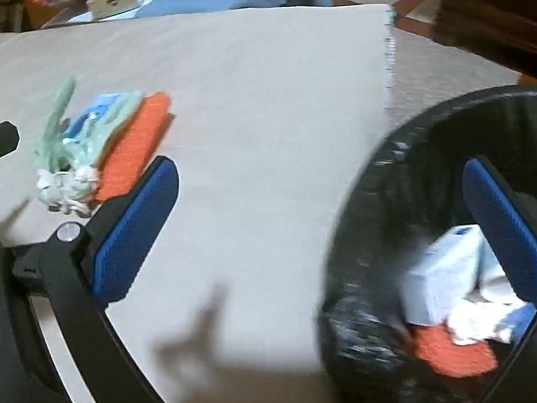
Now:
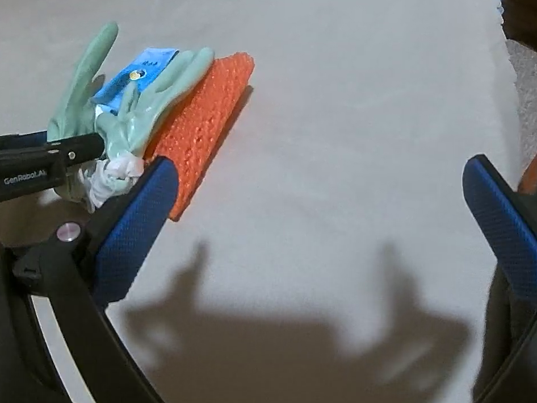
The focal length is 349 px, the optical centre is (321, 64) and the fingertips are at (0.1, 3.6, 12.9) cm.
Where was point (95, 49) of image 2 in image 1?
[60, 96]
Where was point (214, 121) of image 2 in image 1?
[145, 141]
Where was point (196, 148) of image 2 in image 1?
[132, 159]
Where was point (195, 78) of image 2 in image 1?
[130, 111]
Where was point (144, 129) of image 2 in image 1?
[98, 149]
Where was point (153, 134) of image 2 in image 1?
[104, 153]
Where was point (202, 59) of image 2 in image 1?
[135, 98]
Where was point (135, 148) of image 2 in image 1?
[93, 163]
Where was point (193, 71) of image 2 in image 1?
[129, 107]
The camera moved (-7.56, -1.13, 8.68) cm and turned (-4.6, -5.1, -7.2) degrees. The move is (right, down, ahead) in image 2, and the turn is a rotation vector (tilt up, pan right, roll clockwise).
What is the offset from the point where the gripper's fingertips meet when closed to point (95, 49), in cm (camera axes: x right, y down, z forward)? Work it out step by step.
In image 1: (60, 96)
Lens distortion: too large to triangulate
Depth by eye ≈ 22.8 cm
Right of the camera ≈ -17.4 cm
Down from the camera ≈ -1.2 cm
From the fingertips = (right, down, depth) - fingertips = (-17.4, -1.2, 22.8) - (0.1, 3.6, 12.9) = (-17.5, -4.8, 9.9) cm
Would the fingertips close on that exact spot? no
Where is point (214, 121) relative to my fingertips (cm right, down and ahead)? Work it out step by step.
In image 1: (145, 141)
Lens distortion: too large to triangulate
Depth by eye ≈ 22.7 cm
Right of the camera ≈ -7.3 cm
Down from the camera ≈ 3.9 cm
From the fingertips = (right, down, depth) - fingertips = (-7.3, 3.9, 22.7) - (0.1, 3.6, 12.9) = (-7.4, 0.3, 9.8) cm
Would the fingertips close on that exact spot? no
